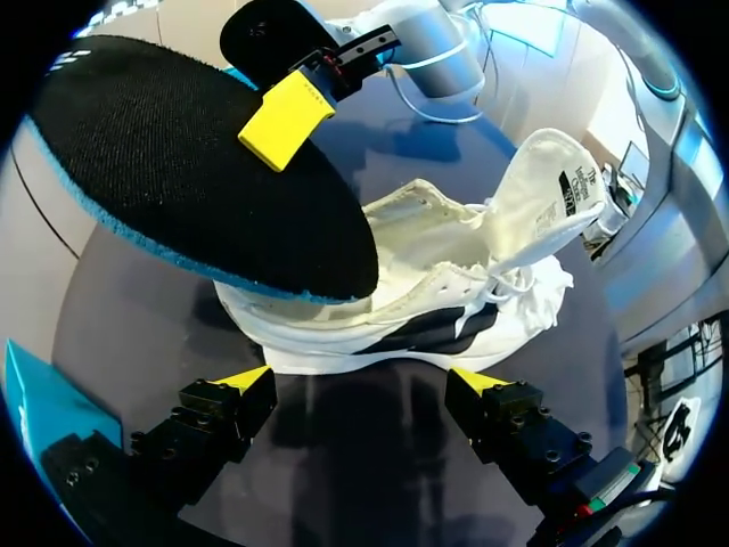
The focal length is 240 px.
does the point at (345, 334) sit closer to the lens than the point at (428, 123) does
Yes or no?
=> Yes
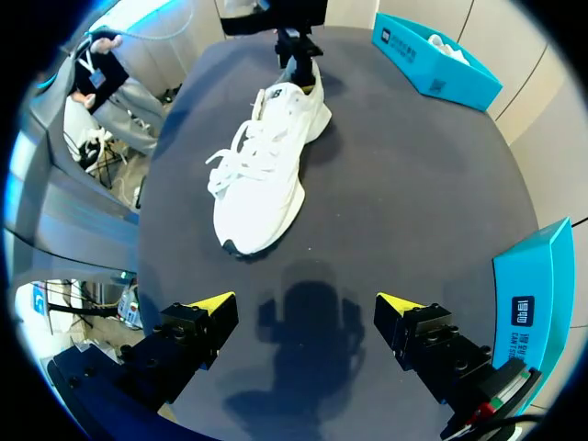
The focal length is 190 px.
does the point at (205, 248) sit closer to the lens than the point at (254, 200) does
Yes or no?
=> No
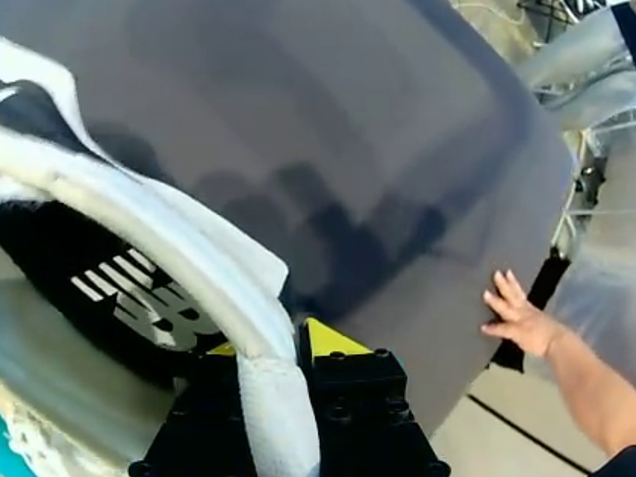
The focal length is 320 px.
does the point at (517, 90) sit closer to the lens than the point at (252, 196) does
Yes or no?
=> No
